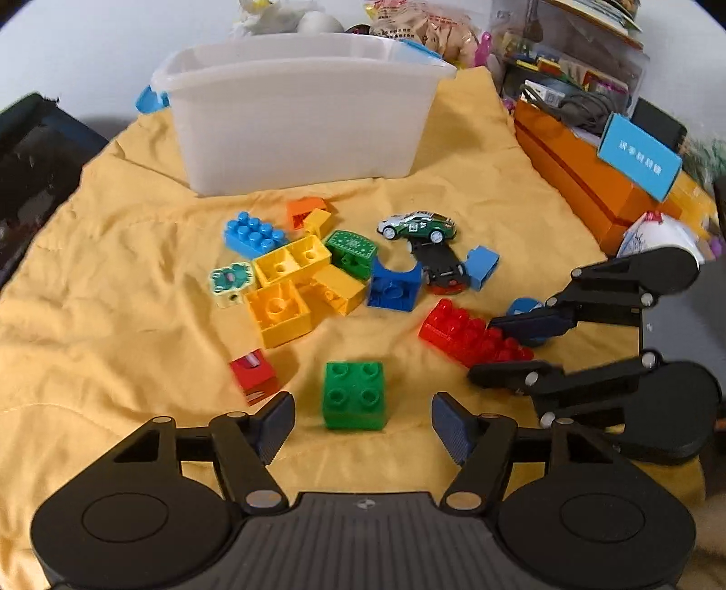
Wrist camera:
<question>how wide is the green block, more than 2 inches? Yes or no?</question>
<answer>No.</answer>
<question>whats closer to the camera the white plastic bin or the green block
Answer in a sentence.</question>
<answer>The green block sits closer.</answer>
